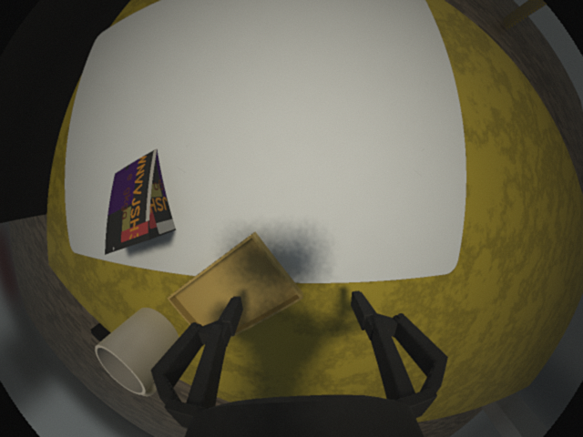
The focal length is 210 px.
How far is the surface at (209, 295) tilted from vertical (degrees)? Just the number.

90

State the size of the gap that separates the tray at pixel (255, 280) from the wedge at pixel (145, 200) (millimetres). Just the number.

46

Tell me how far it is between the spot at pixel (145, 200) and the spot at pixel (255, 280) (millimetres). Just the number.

120

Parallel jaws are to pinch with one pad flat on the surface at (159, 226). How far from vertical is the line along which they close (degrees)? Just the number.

90

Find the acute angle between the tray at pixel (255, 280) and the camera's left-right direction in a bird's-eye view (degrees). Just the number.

36

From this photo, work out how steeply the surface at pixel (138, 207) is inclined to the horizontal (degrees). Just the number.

27

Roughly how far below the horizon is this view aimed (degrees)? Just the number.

82

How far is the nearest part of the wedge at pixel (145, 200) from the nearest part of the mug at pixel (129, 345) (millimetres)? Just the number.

78

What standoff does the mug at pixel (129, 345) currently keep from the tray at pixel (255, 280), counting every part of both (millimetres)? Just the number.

37

